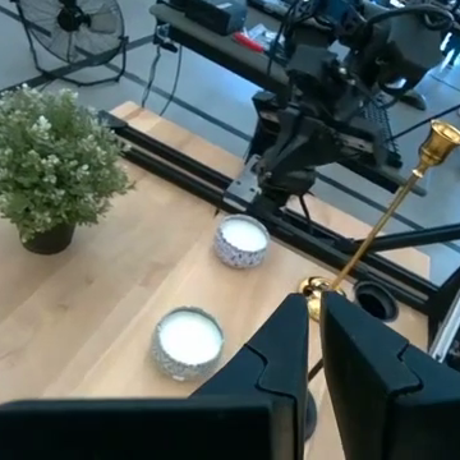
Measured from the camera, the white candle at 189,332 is 36 centimeters away.
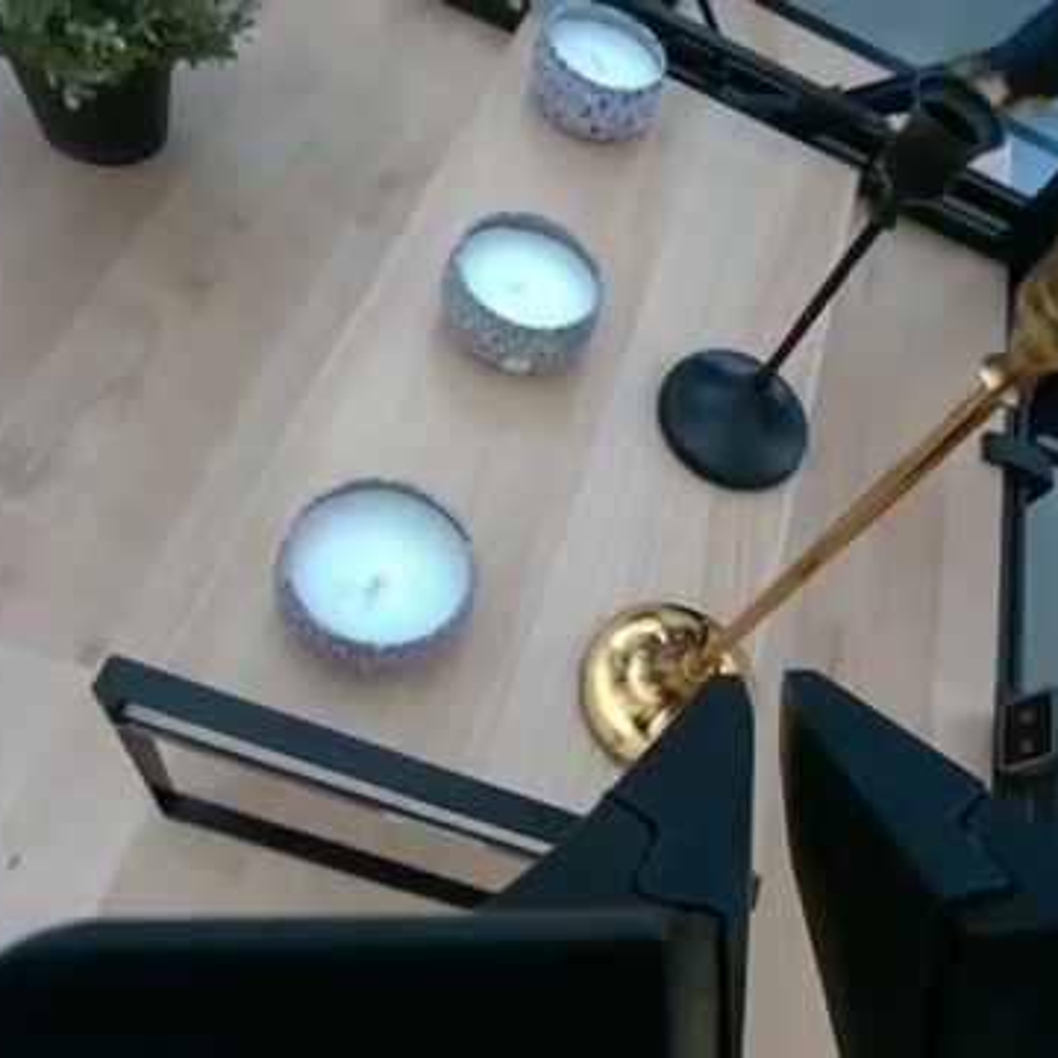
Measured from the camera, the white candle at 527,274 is 38 centimeters away.
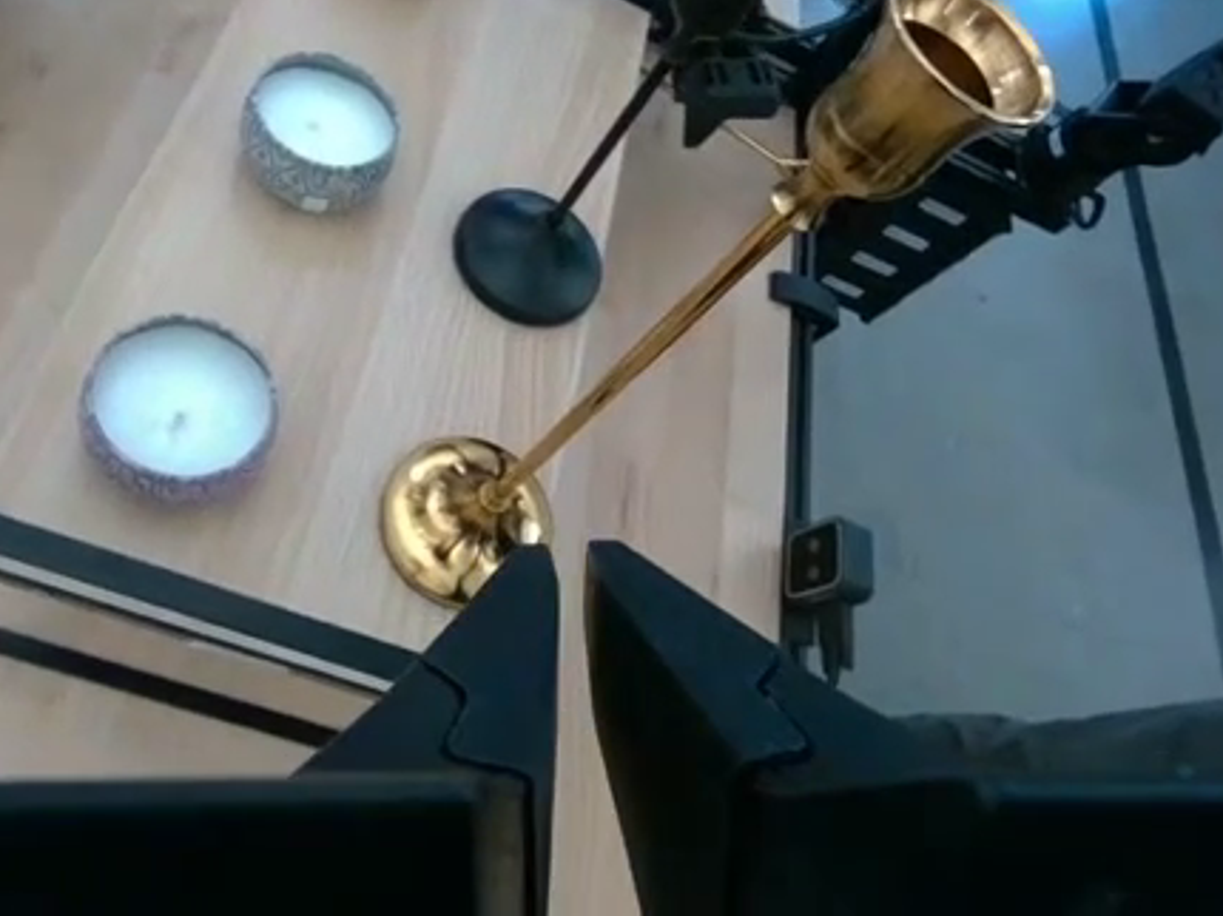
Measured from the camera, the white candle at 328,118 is 37 centimeters away.
